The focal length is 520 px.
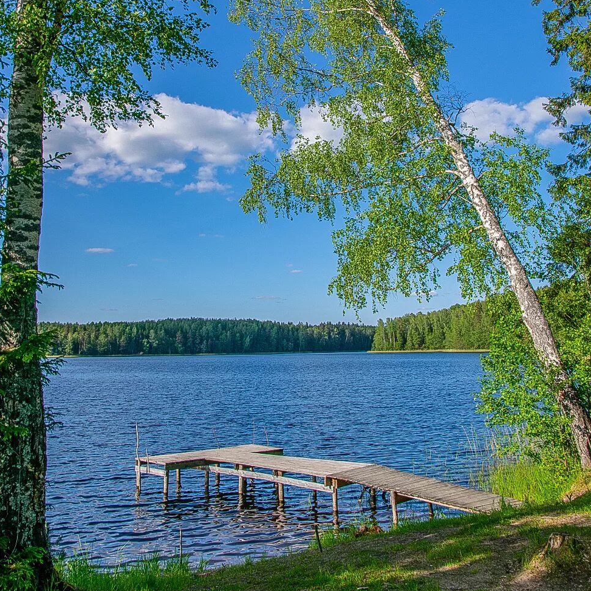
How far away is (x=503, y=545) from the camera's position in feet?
24.6

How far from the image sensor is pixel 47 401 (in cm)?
4871

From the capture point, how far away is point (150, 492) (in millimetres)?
18716

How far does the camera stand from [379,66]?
13.5 m

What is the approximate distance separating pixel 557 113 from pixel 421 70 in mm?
7090

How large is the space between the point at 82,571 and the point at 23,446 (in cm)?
356

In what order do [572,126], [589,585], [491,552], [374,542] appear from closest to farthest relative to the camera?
[589,585] < [491,552] < [374,542] < [572,126]

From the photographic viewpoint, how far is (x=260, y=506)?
17136 mm

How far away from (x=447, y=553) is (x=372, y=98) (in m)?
10.3

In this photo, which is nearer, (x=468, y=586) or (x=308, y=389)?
(x=468, y=586)

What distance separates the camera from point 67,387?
6571cm

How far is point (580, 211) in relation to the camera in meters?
14.2

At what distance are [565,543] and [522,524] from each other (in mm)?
2300

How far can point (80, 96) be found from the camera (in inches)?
307

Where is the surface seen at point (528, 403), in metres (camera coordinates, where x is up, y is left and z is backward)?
(-2.30, -4.98, -11.04)

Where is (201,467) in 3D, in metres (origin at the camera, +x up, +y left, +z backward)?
(-6.28, 3.42, -18.88)

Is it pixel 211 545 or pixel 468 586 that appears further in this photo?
pixel 211 545

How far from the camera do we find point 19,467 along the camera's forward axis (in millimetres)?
6261

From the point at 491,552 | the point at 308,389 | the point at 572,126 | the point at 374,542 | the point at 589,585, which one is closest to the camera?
the point at 589,585

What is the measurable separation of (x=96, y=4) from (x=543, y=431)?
11.3 meters

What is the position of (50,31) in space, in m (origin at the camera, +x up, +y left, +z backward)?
(3.52, 3.26, -6.91)

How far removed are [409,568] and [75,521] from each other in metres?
11.6

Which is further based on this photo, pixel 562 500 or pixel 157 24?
pixel 562 500
